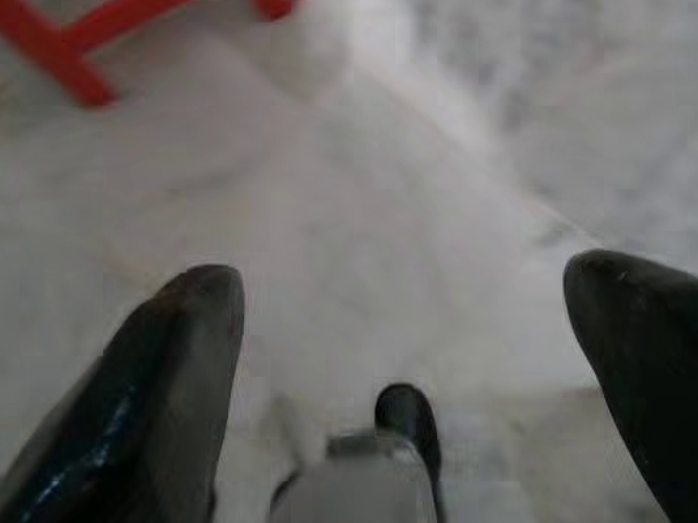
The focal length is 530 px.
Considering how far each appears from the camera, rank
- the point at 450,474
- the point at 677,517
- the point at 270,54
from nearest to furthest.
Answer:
the point at 677,517
the point at 450,474
the point at 270,54

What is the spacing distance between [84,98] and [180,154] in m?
0.17

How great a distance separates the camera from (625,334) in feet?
0.26

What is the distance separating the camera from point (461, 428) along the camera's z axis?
0.63 meters

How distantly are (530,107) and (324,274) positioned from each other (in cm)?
33.2

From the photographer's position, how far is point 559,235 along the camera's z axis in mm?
635

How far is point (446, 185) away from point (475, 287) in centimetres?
13.0

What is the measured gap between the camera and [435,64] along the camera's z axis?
667 mm

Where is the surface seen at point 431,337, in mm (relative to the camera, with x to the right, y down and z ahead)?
(100, 92, 642)

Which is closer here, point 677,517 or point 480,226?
point 677,517

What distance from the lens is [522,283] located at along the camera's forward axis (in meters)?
0.64

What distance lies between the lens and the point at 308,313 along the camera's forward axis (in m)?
0.67

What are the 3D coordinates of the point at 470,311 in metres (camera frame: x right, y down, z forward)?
(0.147, 0.060, 0.638)

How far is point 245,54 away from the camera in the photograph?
78.6cm

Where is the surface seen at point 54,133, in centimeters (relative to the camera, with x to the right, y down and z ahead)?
(-46.3, -20.1, 82.5)

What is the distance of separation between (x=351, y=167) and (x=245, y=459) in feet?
1.28

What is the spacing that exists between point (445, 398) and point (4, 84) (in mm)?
825

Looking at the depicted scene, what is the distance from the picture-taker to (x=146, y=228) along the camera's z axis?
0.80 m

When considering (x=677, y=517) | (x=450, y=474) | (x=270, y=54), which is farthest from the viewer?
(x=270, y=54)

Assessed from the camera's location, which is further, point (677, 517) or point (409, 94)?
point (409, 94)

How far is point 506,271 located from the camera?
63.7cm

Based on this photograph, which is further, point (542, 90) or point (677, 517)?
point (542, 90)

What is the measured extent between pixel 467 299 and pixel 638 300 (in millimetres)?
574
